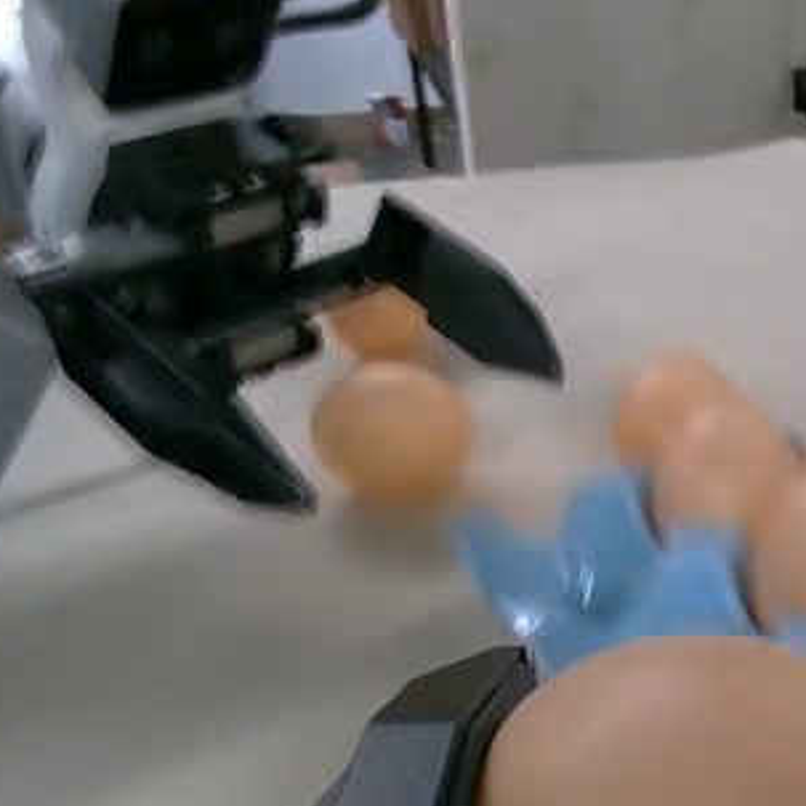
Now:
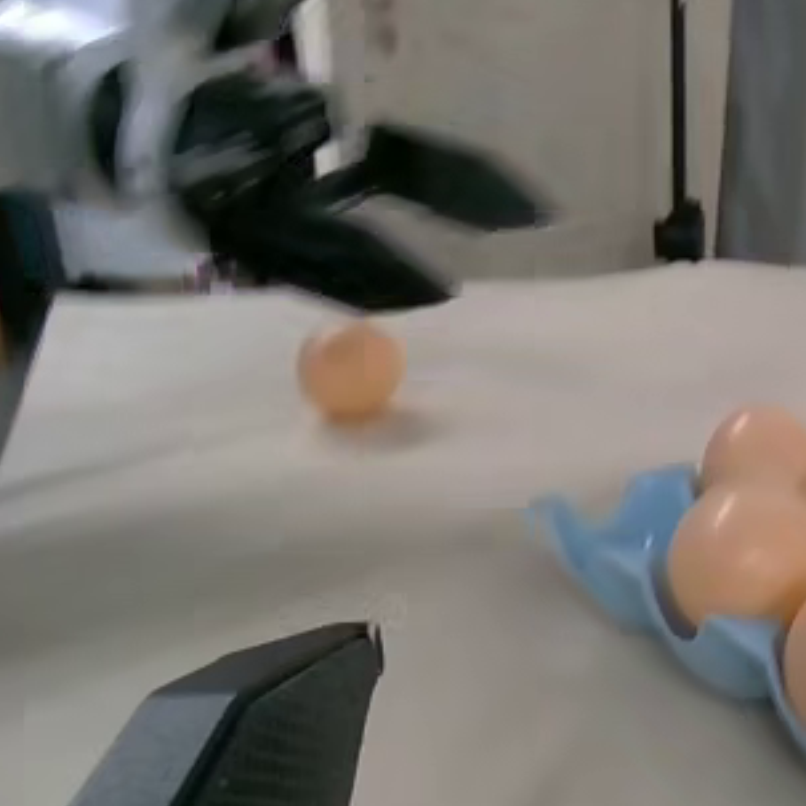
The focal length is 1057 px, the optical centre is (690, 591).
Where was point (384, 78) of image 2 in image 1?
out of view
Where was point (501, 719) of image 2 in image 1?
hidden
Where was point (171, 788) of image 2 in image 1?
on the gripper
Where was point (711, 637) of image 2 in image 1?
hidden
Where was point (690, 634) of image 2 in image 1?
hidden
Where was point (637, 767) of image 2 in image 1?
out of view
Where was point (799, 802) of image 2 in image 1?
out of view
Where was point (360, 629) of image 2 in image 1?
on the gripper
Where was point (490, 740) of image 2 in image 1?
out of view
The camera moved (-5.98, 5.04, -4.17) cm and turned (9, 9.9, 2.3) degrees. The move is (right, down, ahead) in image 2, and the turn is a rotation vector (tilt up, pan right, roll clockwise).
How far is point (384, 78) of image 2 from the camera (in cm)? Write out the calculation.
Match in image 1: out of view, so can't triangulate
Depth by eye ≈ 103.4 cm
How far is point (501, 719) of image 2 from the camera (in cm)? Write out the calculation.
Match in image 1: hidden, so can't triangulate
Depth by eye ≈ 25.6 cm
